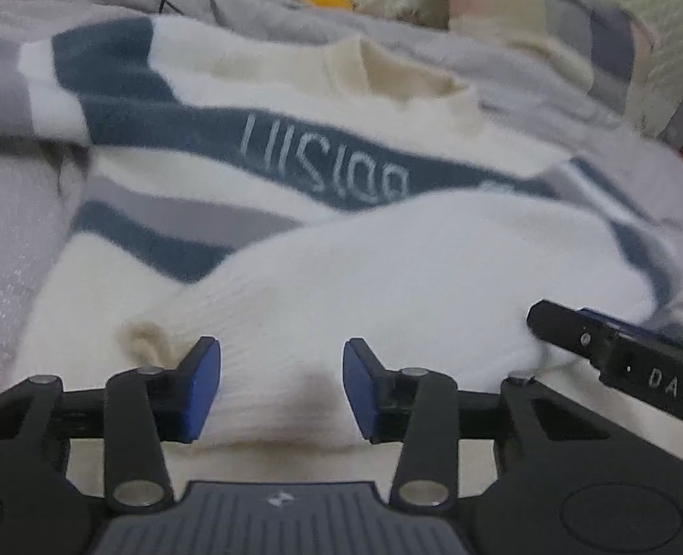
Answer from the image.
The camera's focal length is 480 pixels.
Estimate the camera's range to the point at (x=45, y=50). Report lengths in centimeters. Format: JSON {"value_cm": 30.2}
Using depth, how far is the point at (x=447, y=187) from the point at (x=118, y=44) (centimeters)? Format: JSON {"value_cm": 28.4}
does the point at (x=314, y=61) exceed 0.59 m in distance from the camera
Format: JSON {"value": false}
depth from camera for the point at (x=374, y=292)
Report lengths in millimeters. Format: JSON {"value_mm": 236}
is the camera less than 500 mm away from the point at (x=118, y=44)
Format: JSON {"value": true}
